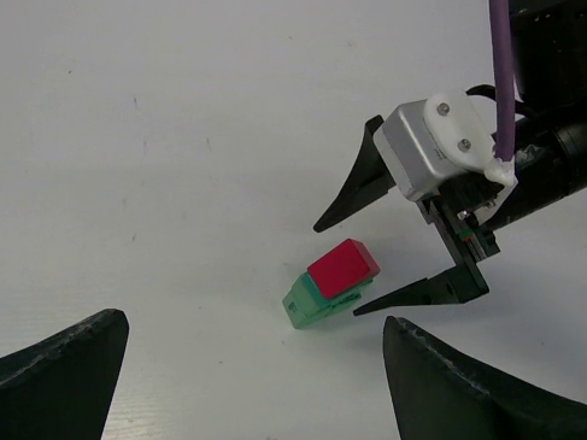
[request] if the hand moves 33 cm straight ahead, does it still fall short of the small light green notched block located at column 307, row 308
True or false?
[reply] False.
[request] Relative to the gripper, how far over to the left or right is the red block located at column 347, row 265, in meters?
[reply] I'd say 0.062 m right.
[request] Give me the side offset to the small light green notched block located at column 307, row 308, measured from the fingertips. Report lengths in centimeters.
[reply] About 3.5 cm right, I think.
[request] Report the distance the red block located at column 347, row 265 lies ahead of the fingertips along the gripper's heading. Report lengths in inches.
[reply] About 5.8 in, forward only.
